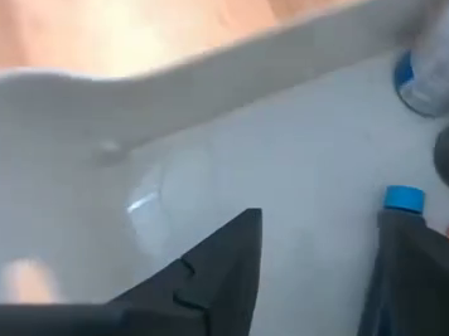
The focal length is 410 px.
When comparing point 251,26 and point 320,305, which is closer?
point 320,305

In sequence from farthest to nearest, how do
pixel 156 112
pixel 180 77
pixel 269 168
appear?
1. pixel 269 168
2. pixel 156 112
3. pixel 180 77

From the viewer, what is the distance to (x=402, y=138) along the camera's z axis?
0.575 feet

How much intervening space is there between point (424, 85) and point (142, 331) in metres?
0.149

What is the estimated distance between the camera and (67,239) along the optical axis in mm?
137

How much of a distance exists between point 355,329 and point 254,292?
90 millimetres

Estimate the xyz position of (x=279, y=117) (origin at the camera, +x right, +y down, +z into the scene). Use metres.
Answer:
(0.025, -0.022, 0.179)

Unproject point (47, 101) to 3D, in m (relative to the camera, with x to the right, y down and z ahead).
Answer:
(-0.046, -0.018, 0.117)

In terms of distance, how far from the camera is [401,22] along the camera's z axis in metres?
0.155

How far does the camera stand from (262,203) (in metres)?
0.174

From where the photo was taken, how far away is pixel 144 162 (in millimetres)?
179

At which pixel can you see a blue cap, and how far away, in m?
(404, 199), 0.156 m

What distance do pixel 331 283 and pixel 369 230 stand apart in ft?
0.091

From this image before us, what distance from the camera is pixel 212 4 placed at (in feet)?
0.629

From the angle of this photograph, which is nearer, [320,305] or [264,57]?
[264,57]

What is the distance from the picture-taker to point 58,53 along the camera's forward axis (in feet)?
0.626

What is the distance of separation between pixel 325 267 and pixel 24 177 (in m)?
0.114

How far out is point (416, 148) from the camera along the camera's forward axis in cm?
17.4

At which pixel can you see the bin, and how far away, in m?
[256,165], 0.176 m
